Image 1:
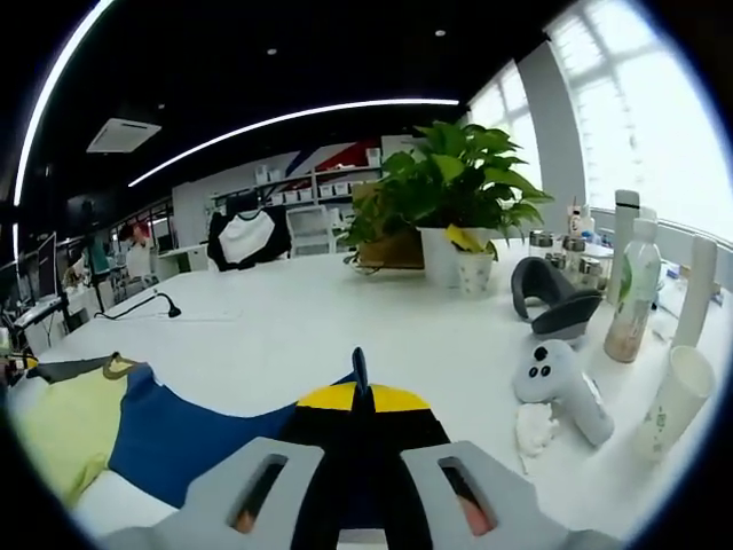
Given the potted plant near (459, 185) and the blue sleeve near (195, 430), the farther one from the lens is the potted plant.
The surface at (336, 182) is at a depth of four hundred seventy-eight centimetres.
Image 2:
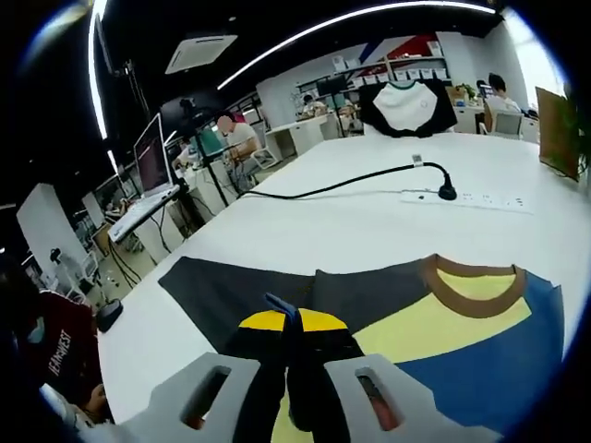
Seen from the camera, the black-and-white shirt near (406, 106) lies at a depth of sixty-six centimetres.
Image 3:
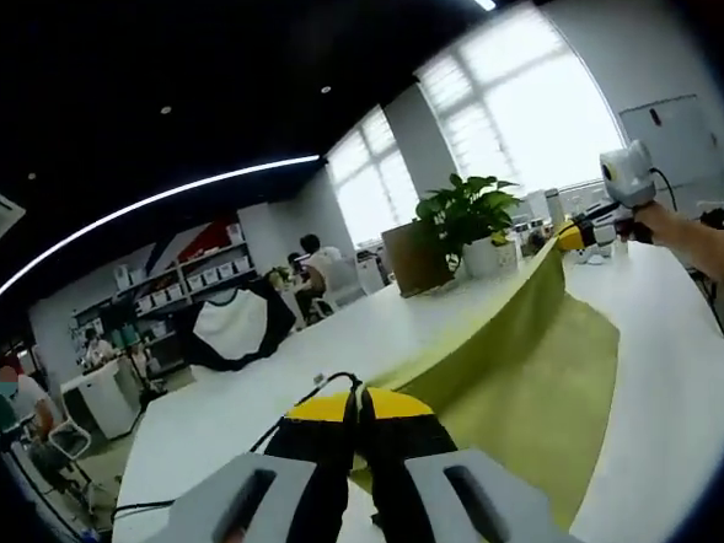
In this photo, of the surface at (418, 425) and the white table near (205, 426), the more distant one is the white table near (205, 426).
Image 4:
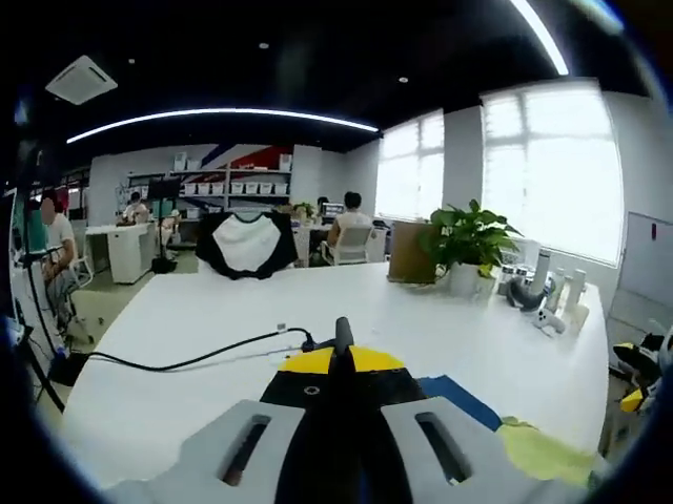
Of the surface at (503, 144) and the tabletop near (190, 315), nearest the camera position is the tabletop near (190, 315).
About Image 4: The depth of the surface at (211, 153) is four hundred six centimetres.
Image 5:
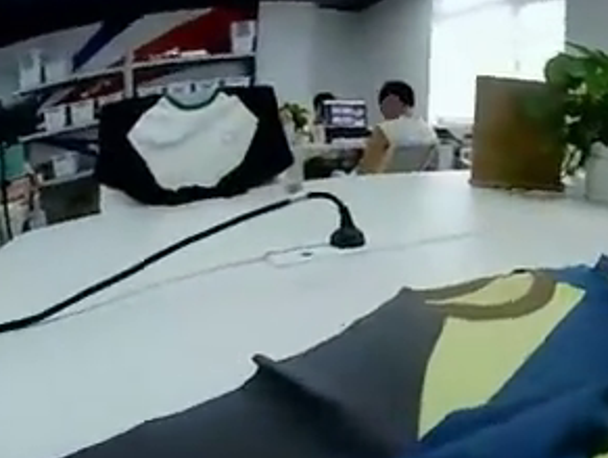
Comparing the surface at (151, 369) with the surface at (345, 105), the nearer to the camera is the surface at (151, 369).
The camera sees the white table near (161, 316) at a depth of thirty-two centimetres.
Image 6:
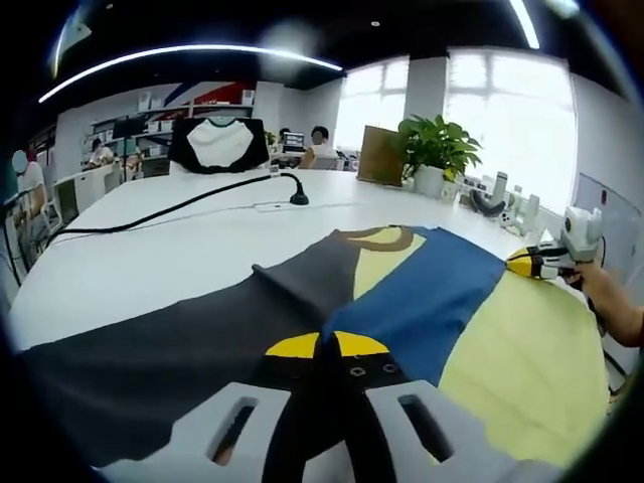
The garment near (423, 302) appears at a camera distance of sixteen centimetres.
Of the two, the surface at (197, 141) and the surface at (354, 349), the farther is the surface at (197, 141).
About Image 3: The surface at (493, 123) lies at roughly one hundred ninety-two centimetres from the camera.
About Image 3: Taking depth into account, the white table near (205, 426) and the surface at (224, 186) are four hundred fifty centimetres apart.
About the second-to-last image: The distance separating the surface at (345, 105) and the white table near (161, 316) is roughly three hundred twenty-five centimetres.
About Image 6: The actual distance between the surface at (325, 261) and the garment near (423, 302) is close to ten centimetres.
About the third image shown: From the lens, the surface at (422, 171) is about two hundred seventy-six centimetres away.
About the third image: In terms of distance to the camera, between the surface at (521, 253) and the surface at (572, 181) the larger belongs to the surface at (572, 181).
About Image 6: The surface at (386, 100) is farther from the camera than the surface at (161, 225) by two hundred fifty-one centimetres.
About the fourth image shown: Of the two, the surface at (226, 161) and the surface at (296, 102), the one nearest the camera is the surface at (296, 102).
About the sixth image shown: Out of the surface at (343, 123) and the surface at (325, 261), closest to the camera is the surface at (325, 261).
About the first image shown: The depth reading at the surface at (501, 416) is sixteen centimetres.
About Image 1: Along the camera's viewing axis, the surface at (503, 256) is seventy-one centimetres out.
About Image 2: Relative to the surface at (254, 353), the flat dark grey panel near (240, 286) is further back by nineteen centimetres.
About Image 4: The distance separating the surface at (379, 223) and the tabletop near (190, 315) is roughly three hundred thirty-six centimetres.
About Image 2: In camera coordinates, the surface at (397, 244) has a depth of twenty-two centimetres.
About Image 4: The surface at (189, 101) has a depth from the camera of two hundred twenty-three centimetres.
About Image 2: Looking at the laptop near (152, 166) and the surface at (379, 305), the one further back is the laptop near (152, 166).
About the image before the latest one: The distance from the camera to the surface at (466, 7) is three hundred fifty centimetres.
